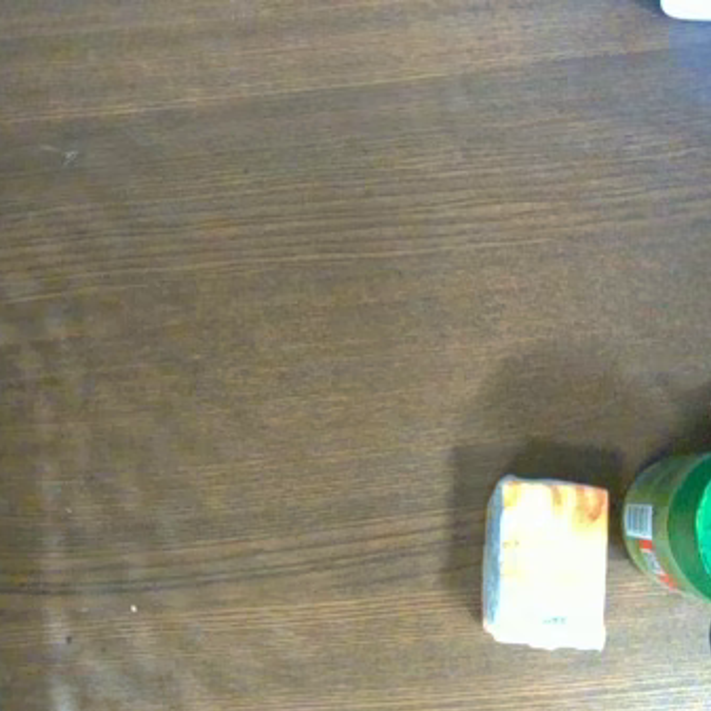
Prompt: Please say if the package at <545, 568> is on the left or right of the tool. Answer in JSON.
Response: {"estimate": "right"}

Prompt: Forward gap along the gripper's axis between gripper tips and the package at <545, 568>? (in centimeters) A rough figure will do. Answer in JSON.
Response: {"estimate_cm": 18}

